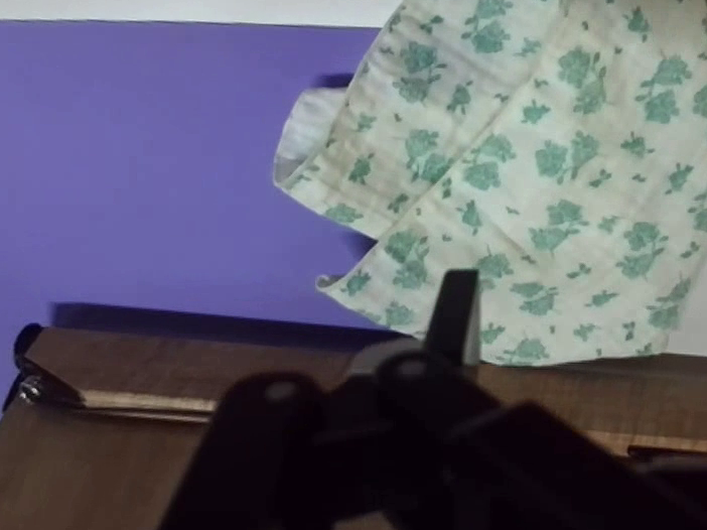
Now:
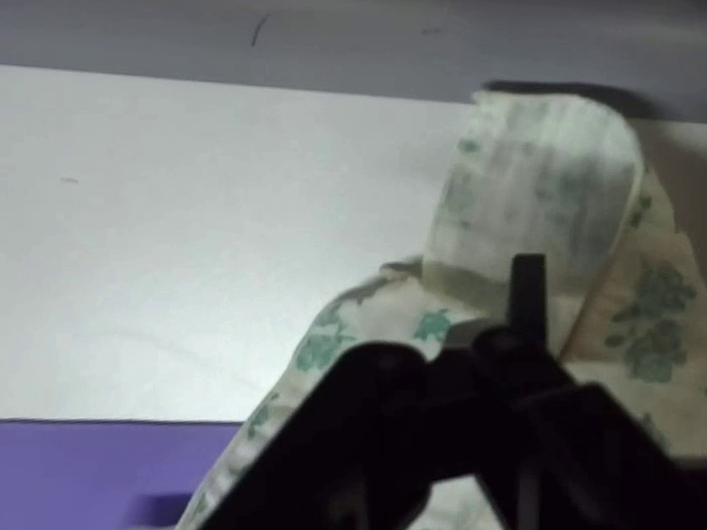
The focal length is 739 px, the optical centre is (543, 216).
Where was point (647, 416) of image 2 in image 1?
[637, 8]
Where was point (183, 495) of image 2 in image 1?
[348, 74]
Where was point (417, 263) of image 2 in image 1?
out of view
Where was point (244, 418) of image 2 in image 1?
[381, 25]
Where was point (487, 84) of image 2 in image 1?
out of view
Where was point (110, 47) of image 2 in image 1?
out of view
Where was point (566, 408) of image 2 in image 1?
on the gripper
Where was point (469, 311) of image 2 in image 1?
out of view
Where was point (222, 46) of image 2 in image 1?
out of view
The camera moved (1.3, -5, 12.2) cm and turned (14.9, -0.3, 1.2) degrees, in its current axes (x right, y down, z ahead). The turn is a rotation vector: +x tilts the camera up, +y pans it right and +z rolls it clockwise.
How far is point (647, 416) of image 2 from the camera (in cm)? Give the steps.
In image 1: (637, 8)
Lens distortion: small
Without the rotation = (637, 8) rotated by (-14.9, 0.3, -1.2) degrees = (635, 203)
Shift in y = 203 − 416 = -213 px
Pixels from centre = 203 − 216 = -13 px
Depth = (focal length × move down − pixels from centre × move ahead) ÷ shift = (739 × (-5) − (-13) × 12.2) ÷ (-213) = (-3695 − (-158.6)) ÷ (-213) = -3536.4 ÷ (-213) = 16.6 cm
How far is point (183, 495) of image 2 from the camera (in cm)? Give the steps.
In image 1: (348, 74)
Lens distortion: small
Without the rotation = (348, 74) rotated by (-14.9, 0.3, -1.2) degrees = (354, 272)
Shift in y = 272 − 495 = -223 px
Pixels from centre = 272 − 216 = 56 px
Depth = (focal length × move down − pixels from centre × move ahead) ÷ shift = (739 × (-5) − 56 × 12.2) ÷ (-223) = (-3695 − 683.2) ÷ (-223) = -4378.2 ÷ (-223) = 19.6 cm
